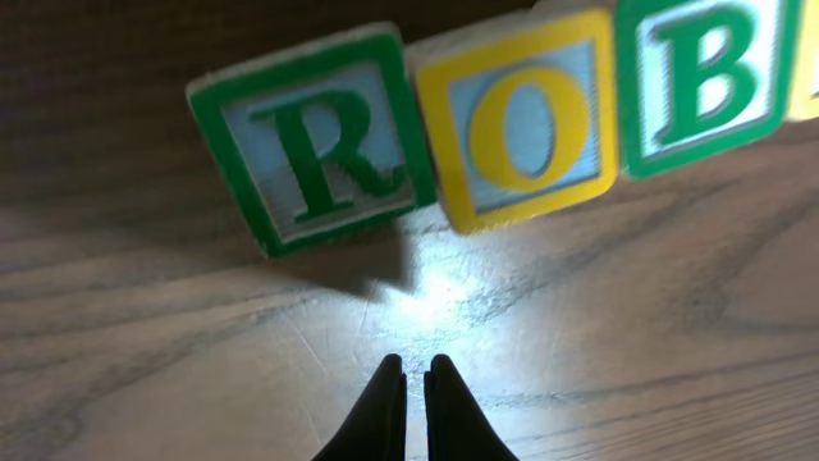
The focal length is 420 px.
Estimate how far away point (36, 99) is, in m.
0.08
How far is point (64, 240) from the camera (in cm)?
9.0
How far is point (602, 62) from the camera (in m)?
0.06
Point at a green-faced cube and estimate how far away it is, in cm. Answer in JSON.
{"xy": [704, 49], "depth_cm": 6.3}
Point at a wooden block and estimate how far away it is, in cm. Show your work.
Pixel: (309, 117)
Opposite edges: (223, 170), (417, 109)
Size in pixels = √((417 − 223)² + (170 − 109)²) = 203 px
Actual size ≈ 3.0 cm
Depth = focal length × actual size ÷ size in pixels = 420 × 3.0 ÷ 203 = 6.2 cm
